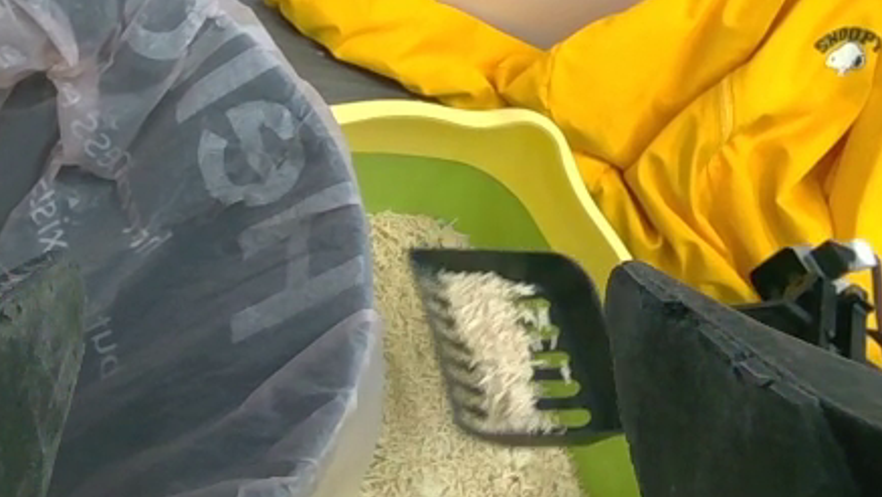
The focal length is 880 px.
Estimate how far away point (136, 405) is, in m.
0.30
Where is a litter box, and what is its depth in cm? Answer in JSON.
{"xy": [461, 166], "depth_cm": 58.4}
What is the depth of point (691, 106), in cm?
72.9
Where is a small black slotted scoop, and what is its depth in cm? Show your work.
Position in the image: (531, 396)
Opposite edges: (498, 251), (540, 445)
Span in pixels = sqrt((540 - 498)^2 + (445 - 251)^2) = 198 px
True span ≈ 9.7 cm
Distance = focal length * true span / span in pixels = 880 * 9.7 / 198 = 43.1 cm
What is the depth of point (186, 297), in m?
0.30
